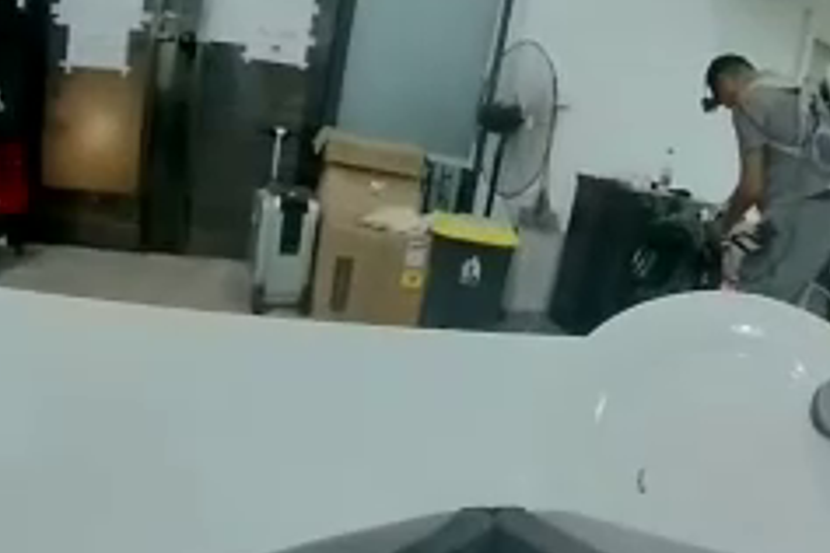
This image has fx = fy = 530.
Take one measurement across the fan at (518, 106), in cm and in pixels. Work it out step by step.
True size: about 85.0 cm
Edges: (518, 43), (518, 197)
Size in pixels = 197 - 43 = 154 px
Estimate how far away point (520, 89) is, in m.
2.80
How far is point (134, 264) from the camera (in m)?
2.45
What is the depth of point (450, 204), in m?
3.23
